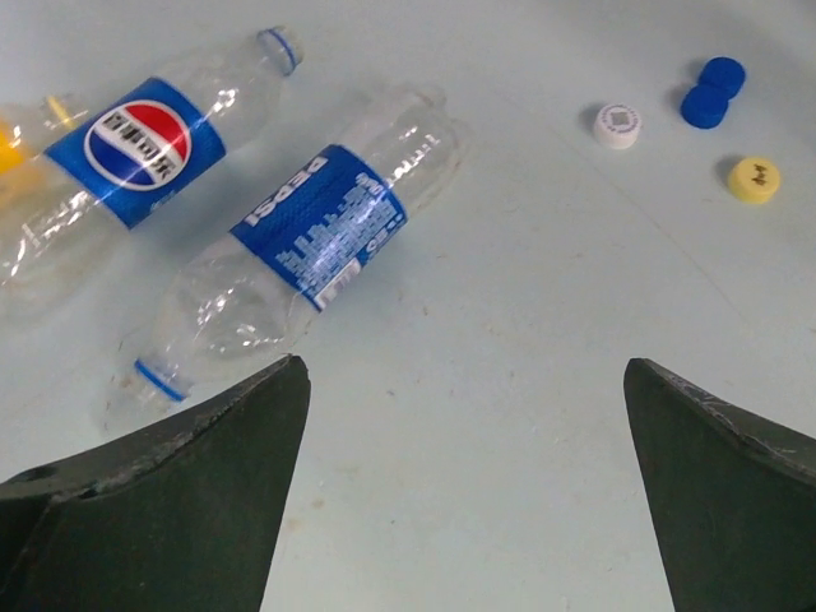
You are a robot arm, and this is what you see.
A person faces the camera. To push the white cap at column 619, row 124 toward the yellow cap at column 754, row 177, which way should they slide it, their right or left?
Answer:
Left
Which way should the gripper drift, left or right, to steer clear of the Pepsi bottle at column 126, row 160?
Answer:
Right
To make space for a caption beside the blue cap at column 704, row 105, away from the Pepsi bottle at column 126, row 160, should the image be padded on the right or left edge?
Answer:
Right
Seen from the wrist camera, if the arm fetches the blue cap at column 704, row 105 and brings it back to the gripper's starting point, is the trip out a move to the left?
Answer:
No
If the yellow cap at column 754, row 177 is nudged a bit to the right in the camera view, does the horizontal gap between it and the white cap at column 619, row 124 shrink?
Answer:
No
